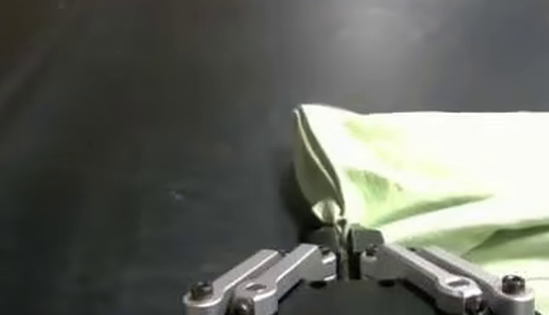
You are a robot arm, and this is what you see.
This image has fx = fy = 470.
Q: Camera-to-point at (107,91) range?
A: Roughly 34.0cm.
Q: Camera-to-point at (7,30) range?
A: Roughly 41.9cm.
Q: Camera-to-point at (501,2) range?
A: Roughly 46.4cm.
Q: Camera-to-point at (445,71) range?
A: Roughly 35.7cm.
